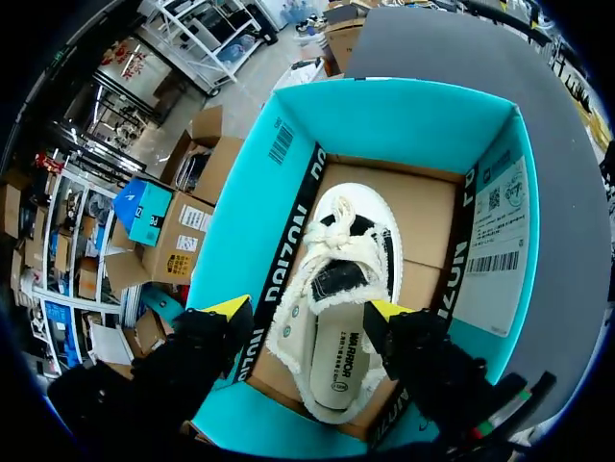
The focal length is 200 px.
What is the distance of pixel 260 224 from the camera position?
0.620 feet

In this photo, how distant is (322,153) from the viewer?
248 mm

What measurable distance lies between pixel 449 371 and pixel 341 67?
173.9 centimetres

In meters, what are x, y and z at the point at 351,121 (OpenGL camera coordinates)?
(0.041, 0.103, -0.180)

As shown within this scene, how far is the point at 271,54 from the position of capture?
2.112m

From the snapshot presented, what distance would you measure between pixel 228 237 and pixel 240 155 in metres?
0.070

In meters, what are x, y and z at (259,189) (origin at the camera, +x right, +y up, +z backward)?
(-0.045, 0.034, -0.179)

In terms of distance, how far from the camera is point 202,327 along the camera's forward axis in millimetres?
65

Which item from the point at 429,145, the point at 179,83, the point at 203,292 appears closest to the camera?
the point at 203,292

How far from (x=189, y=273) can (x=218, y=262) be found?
1.080 m

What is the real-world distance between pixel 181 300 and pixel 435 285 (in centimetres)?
131.2

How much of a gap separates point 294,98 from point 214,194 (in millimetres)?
1129

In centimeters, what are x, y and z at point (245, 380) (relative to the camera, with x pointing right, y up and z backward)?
(-9.2, -22.1, -21.8)

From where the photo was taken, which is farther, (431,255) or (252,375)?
(252,375)

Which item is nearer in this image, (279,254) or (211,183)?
(279,254)

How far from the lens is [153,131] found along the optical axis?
1.964m

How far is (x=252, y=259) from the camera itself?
18.8cm

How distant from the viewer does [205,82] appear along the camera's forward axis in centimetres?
219.7

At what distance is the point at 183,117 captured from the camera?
7.440ft

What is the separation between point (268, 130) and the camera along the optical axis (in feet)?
0.558

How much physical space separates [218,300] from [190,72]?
3347 millimetres

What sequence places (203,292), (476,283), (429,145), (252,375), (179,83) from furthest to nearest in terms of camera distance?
(179,83)
(252,375)
(429,145)
(203,292)
(476,283)
